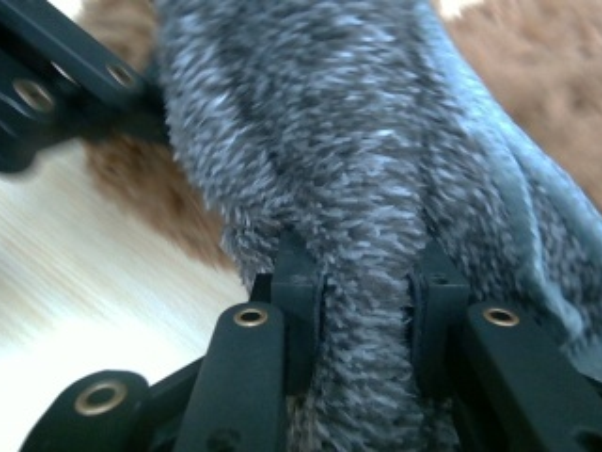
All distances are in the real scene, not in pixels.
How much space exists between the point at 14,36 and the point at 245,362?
134 mm

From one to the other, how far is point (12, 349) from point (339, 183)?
173 millimetres

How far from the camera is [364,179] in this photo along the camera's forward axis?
0.275ft

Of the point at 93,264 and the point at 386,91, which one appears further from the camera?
the point at 93,264

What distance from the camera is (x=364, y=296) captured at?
8.0 centimetres

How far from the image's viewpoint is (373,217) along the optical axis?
8.3 cm

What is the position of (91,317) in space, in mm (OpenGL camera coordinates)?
(-92, -40, -183)

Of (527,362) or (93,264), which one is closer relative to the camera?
(527,362)

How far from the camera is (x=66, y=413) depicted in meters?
0.054

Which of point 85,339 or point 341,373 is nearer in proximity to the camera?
point 341,373

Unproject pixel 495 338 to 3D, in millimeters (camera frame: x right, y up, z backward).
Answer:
(32, -18, -65)

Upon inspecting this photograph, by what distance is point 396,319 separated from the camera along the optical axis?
3.14 inches

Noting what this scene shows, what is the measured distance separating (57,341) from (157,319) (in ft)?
0.140

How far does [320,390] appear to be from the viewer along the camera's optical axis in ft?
0.267

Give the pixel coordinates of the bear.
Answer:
(576, 113)

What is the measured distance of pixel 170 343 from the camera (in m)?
0.180

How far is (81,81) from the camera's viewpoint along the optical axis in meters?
0.119

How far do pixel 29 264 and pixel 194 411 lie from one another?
0.588 feet
